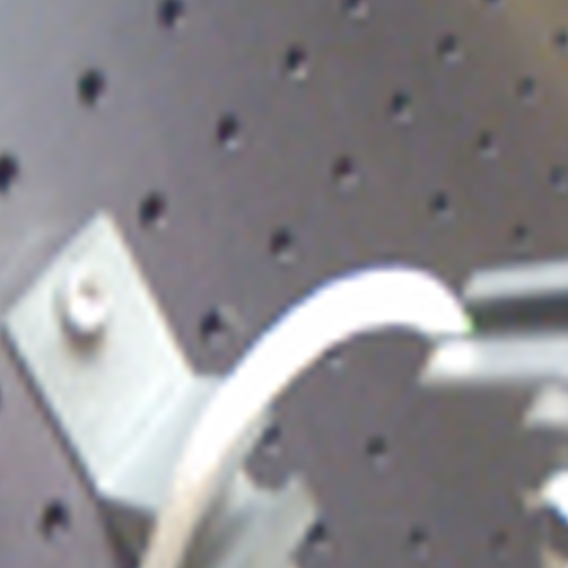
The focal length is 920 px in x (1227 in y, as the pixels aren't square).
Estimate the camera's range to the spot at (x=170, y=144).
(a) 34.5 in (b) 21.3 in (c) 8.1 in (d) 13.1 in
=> c
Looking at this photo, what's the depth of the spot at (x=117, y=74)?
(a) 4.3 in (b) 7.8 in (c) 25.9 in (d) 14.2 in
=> b
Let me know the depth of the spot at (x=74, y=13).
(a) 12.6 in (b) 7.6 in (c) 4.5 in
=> b
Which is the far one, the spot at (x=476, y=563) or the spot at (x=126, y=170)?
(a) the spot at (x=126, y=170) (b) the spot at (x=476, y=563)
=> b
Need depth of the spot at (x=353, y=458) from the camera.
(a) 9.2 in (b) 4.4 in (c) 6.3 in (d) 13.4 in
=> a
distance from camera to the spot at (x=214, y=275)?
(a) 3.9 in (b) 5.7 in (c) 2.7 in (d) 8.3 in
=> d
